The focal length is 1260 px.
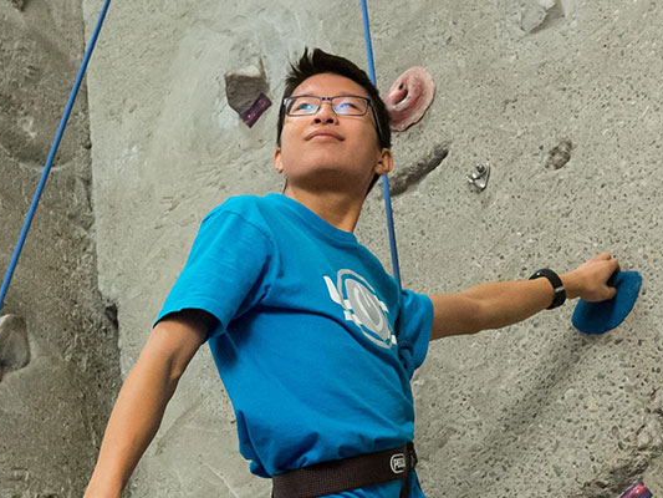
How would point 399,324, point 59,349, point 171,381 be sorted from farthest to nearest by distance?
point 59,349
point 399,324
point 171,381

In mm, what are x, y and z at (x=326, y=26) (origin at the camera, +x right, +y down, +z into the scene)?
(-7, -329, 1869)

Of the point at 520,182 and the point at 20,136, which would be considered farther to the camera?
the point at 20,136

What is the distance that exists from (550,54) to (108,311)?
85 cm

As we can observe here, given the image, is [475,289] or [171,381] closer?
[171,381]

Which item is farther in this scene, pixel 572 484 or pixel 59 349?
pixel 59 349

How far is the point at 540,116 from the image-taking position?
5.12 ft

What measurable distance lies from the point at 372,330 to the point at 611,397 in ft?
1.27

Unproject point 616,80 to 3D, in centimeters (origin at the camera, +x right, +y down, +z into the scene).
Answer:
(34, -20, 150)

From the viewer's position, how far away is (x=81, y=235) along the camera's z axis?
2.07 m

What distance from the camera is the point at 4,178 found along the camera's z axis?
6.52 ft

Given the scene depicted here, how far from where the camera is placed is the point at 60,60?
86.8 inches

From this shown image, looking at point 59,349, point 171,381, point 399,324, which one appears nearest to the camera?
point 171,381

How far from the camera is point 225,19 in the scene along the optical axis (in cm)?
204

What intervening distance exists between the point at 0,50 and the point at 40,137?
163 mm

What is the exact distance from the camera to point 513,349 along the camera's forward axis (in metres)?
1.50

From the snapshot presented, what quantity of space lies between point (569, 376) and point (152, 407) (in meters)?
0.60

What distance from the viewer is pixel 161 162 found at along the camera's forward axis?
2039 mm

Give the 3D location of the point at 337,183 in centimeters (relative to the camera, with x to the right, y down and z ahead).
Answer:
(1, -6, 122)

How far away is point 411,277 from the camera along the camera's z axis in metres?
1.64

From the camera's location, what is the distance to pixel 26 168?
2.04 m

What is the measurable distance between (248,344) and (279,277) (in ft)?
0.21

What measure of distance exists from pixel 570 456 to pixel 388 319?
1.14ft
